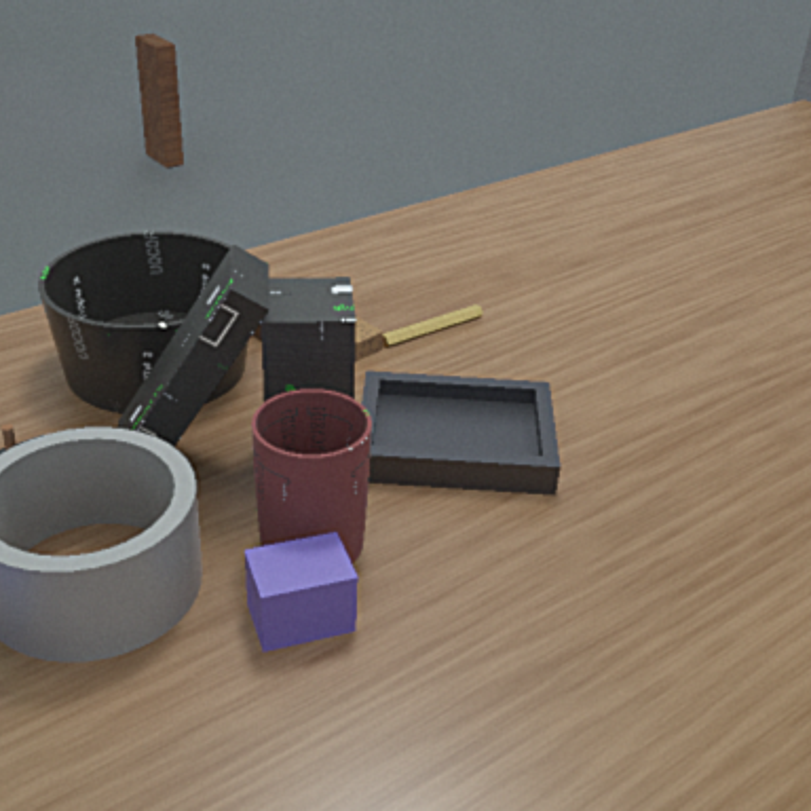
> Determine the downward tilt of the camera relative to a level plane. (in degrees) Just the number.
34
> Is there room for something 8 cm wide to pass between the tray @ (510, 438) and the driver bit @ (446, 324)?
No.
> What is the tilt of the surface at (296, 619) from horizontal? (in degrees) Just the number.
90
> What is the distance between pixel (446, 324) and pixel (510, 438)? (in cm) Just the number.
13
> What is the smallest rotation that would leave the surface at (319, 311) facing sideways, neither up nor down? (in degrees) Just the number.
89
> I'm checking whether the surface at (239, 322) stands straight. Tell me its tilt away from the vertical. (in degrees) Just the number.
0
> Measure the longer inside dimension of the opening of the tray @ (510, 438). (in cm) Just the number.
8
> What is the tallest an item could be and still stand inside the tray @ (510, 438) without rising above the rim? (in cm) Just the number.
1
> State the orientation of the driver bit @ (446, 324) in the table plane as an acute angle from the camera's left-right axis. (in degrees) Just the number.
36
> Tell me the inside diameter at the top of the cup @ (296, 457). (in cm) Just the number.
5
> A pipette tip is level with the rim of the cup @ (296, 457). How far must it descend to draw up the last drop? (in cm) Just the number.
6
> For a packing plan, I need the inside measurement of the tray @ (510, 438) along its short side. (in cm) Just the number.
6
